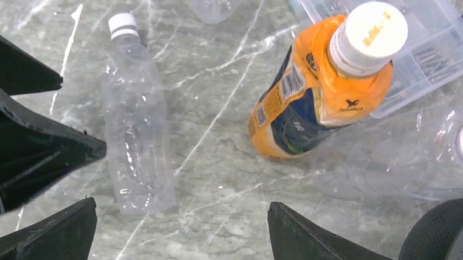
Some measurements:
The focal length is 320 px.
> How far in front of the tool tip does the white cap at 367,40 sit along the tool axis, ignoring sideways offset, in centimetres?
around 6.3 cm
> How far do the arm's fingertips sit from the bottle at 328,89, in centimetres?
around 10.7 cm
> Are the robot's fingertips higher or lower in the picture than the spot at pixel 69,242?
higher
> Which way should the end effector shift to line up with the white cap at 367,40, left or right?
right
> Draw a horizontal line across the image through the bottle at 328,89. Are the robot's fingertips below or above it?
below
